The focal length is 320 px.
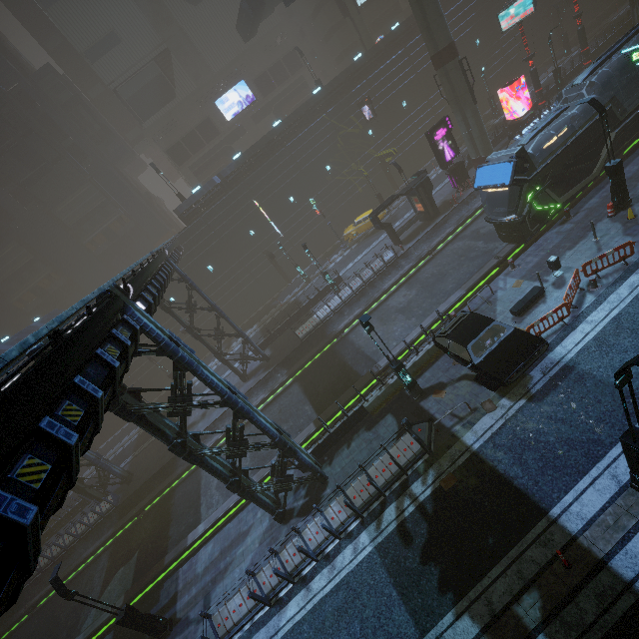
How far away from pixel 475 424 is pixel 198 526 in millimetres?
16318

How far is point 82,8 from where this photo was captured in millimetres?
37375

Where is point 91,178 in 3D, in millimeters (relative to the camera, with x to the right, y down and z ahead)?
(-29745, -18420, 41656)

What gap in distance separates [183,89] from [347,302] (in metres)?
39.3

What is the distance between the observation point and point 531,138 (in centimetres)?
1748

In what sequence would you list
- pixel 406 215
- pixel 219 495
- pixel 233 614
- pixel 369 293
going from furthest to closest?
pixel 406 215
pixel 369 293
pixel 219 495
pixel 233 614

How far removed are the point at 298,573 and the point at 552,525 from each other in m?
9.10

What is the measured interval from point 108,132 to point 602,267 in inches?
2197

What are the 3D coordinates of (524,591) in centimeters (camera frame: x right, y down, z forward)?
(549, 728, 855)

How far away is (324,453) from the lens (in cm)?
1612

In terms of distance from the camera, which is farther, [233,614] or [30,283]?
[30,283]

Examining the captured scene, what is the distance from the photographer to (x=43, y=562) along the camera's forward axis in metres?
24.7

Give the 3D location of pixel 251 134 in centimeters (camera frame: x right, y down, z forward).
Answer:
(-1000, -2708, 4672)

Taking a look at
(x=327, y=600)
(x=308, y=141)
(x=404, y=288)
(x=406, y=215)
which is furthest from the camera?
(x=308, y=141)

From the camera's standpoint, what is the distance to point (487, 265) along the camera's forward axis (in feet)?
64.8

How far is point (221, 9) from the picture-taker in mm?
41625

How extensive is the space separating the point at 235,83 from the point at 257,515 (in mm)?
51927

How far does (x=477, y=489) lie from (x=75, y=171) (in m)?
53.2

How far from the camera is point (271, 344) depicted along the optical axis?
29.5 metres

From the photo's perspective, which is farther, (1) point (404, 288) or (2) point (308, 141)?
(2) point (308, 141)

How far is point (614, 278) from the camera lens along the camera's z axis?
44.5 feet

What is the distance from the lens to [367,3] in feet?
145

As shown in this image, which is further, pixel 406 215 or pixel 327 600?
pixel 406 215
